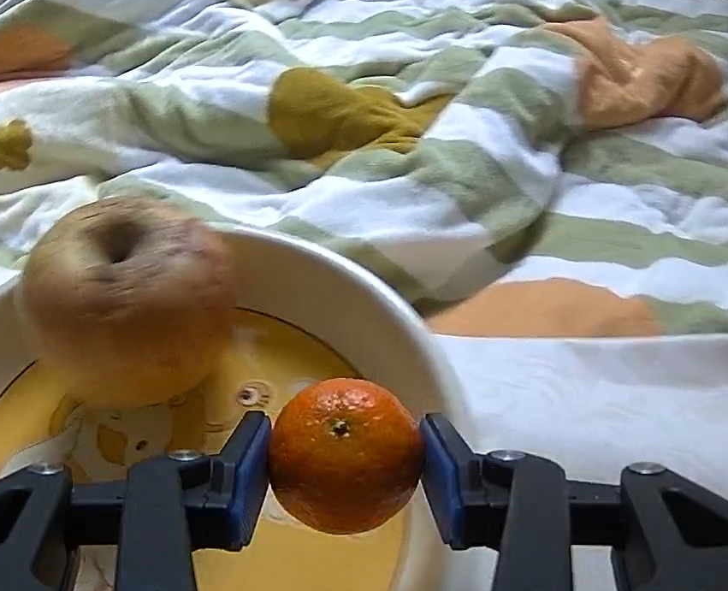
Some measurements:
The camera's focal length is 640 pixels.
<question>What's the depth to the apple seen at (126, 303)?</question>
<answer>Around 17.2 cm</answer>
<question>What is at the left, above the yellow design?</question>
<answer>A wrinkled apple</answer>
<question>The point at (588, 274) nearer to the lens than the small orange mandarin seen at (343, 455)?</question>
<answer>No</answer>
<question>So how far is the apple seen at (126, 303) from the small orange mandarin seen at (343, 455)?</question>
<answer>Around 8.6 cm</answer>
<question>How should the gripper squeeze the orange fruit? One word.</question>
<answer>Gently</answer>
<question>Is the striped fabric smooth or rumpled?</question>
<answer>The striped fabric is rumpled.</answer>
